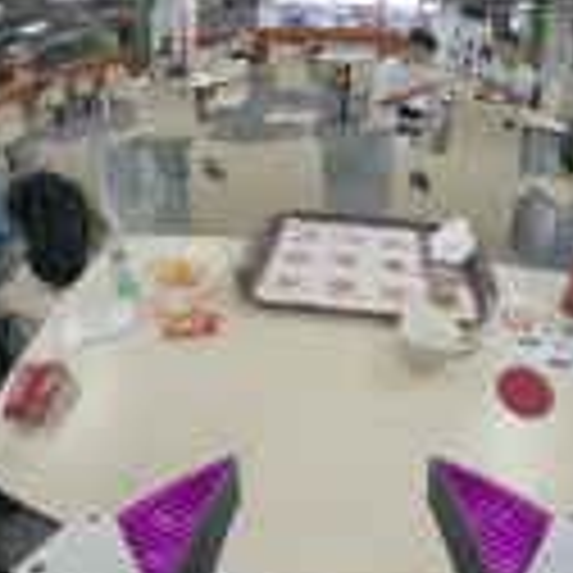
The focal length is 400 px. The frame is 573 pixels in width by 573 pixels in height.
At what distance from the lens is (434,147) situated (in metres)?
2.303

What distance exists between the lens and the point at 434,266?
0.680 m

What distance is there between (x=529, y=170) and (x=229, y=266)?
11.935 feet

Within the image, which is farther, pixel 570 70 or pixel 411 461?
pixel 570 70

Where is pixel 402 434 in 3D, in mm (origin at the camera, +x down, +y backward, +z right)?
(174, -431, 134)

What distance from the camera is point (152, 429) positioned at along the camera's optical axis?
1.475ft

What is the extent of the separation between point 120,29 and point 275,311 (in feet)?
25.088

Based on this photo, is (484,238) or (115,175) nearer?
(484,238)

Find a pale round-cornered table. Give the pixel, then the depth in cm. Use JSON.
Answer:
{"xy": [284, 425], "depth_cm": 45.2}

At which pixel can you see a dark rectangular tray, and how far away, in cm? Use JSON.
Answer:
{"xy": [366, 261], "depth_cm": 69.6}

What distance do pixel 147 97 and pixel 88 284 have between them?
2038 millimetres

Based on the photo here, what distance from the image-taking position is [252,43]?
577.7 centimetres

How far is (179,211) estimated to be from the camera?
2.571 m

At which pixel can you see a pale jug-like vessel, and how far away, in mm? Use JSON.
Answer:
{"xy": [434, 329], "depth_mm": 503}

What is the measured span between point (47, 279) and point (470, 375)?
4.139ft

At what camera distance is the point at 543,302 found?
23.87 inches

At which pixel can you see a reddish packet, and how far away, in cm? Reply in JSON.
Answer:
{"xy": [34, 393], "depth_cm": 45.0}

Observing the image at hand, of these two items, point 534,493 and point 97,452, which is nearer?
point 534,493

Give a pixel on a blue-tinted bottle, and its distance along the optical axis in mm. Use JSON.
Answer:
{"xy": [125, 279], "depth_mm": 638}

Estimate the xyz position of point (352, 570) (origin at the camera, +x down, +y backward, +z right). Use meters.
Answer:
(0.273, -0.307, 0.055)

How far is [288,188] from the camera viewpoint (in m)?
0.964

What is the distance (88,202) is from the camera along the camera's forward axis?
4.036 ft
